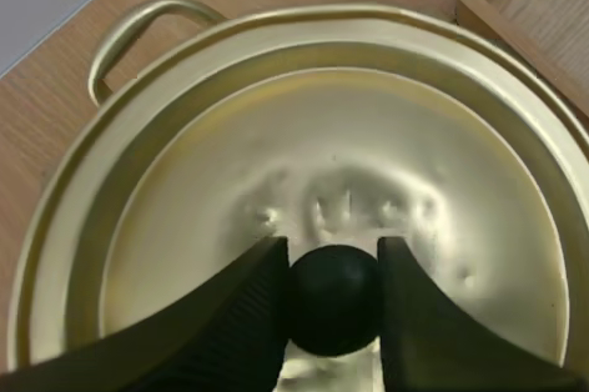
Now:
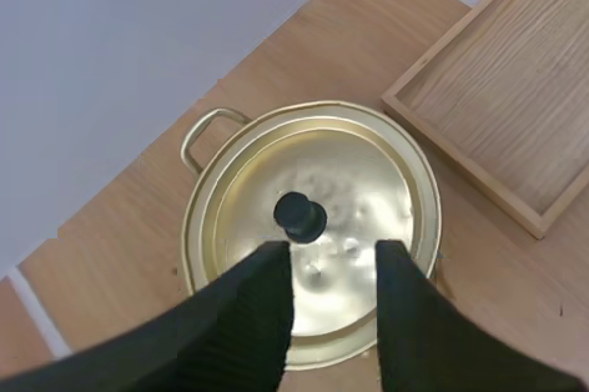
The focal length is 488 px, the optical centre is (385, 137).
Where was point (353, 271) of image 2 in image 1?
hidden
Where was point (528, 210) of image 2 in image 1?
out of view
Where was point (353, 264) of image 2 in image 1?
hidden
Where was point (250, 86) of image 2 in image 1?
out of view
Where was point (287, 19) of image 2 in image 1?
out of view
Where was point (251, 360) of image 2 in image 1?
on the gripper
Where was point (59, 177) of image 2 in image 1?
out of view
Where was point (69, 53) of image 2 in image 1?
out of view
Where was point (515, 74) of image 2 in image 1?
out of view
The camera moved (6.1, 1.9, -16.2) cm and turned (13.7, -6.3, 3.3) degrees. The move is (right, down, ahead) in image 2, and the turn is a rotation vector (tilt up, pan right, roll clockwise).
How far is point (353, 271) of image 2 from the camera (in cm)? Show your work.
In image 1: hidden, so can't triangulate
Depth by eye ≈ 28.7 cm
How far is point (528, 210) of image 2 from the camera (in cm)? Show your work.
In image 1: out of view, so can't triangulate
Depth by eye ≈ 33.0 cm
